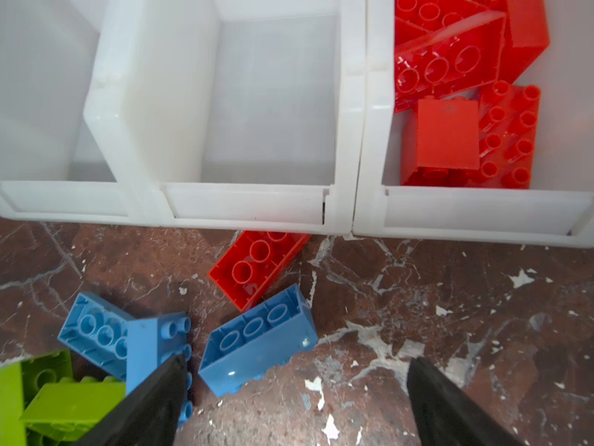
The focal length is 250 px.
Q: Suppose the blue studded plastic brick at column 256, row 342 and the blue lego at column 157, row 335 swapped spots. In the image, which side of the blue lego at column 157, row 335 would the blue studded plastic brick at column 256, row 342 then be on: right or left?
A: Left
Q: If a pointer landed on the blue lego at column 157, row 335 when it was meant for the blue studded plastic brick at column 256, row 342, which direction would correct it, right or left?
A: Right
